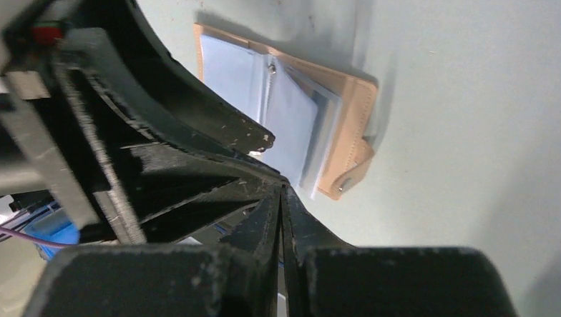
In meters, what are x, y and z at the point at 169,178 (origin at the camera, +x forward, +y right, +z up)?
(0.141, -0.051, -0.009)

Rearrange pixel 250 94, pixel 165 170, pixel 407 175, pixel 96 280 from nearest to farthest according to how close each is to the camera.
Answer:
pixel 96 280, pixel 165 170, pixel 407 175, pixel 250 94

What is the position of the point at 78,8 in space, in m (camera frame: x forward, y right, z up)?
(0.111, -0.074, 0.055)

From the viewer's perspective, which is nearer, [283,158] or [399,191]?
[399,191]

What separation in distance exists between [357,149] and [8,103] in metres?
0.189

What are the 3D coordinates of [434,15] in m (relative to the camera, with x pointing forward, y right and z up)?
(0.155, 0.079, 0.074)

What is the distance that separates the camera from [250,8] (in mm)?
217

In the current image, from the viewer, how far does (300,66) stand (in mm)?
215

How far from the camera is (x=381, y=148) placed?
21.1 cm

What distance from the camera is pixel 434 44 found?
0.162 metres

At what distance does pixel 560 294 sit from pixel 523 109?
125 mm

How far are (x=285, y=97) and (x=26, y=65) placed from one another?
0.539 feet

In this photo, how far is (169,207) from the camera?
0.142 m

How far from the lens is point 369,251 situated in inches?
1.37

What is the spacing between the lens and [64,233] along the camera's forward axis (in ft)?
2.291

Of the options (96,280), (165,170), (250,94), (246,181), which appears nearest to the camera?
(96,280)

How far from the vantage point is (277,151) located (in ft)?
0.854

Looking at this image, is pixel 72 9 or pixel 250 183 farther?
pixel 250 183

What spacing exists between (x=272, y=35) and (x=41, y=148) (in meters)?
0.160

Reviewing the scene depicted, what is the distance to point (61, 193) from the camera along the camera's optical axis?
0.389ft

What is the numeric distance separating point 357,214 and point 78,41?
0.725 ft

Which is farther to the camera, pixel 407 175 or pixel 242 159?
pixel 407 175
